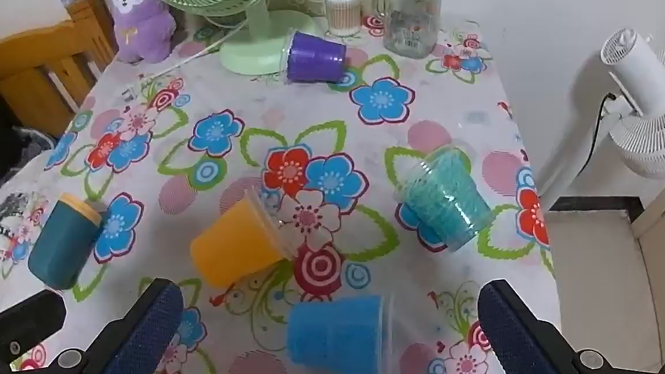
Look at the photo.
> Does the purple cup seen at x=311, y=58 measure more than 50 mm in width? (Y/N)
Y
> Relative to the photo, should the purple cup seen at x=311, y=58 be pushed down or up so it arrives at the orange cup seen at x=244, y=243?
Down
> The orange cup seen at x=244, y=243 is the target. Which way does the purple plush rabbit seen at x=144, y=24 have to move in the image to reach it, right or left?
Right
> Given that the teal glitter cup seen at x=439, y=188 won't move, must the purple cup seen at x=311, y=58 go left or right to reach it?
Right
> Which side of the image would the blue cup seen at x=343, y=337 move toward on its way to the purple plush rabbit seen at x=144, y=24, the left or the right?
Left
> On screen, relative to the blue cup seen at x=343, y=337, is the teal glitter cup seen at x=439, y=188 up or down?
Up
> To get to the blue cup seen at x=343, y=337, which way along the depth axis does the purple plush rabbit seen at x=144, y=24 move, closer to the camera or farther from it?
Closer
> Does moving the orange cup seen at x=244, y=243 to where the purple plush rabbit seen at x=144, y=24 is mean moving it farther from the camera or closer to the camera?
Farther
